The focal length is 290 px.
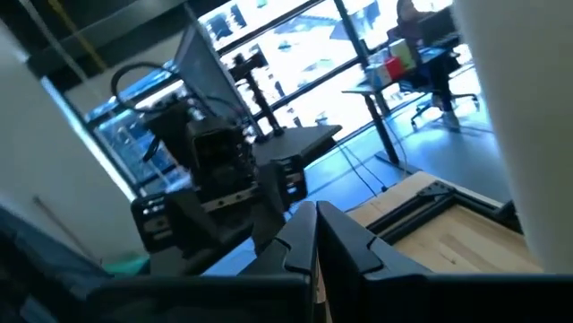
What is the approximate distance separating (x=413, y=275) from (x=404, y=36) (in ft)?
10.95

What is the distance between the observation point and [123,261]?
330.3cm

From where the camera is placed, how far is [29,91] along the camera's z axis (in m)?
2.84

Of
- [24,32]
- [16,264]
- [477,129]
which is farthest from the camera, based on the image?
[24,32]

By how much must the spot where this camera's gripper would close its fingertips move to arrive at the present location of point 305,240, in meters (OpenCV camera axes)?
(-0.007, 0.001, -0.037)

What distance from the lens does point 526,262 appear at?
16.87 inches

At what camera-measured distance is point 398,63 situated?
7.046 feet

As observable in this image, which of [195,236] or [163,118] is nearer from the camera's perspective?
[195,236]

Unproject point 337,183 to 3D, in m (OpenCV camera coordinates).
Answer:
(0.453, 0.216, 2.896)

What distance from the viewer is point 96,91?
3.13 metres

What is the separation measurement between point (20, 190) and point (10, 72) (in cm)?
116.1

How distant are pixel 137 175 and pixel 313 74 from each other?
2.43 metres

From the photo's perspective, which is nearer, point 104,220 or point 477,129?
point 477,129

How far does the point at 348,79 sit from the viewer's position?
3.64m

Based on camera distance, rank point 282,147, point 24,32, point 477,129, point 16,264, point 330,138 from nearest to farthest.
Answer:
point 16,264, point 330,138, point 282,147, point 477,129, point 24,32

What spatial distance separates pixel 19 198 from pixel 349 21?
4045 mm

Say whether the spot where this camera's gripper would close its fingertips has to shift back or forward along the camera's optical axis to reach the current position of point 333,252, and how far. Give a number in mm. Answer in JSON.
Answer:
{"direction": "back", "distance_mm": 31}

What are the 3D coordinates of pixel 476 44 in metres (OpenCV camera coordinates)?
(0.113, -0.072, 0.176)

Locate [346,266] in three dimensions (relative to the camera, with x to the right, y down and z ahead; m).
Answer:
(0.013, 0.024, 0.067)

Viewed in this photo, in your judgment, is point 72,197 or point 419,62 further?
point 72,197

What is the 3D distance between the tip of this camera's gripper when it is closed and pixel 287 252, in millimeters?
45

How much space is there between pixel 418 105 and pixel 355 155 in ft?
3.34

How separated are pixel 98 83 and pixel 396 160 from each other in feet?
10.47

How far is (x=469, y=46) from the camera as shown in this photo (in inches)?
7.32

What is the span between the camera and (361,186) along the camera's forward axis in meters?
2.62

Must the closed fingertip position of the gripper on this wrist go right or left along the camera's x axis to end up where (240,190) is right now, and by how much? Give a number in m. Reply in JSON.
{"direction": "left", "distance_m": 0.068}

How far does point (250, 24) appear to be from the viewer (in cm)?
333.3
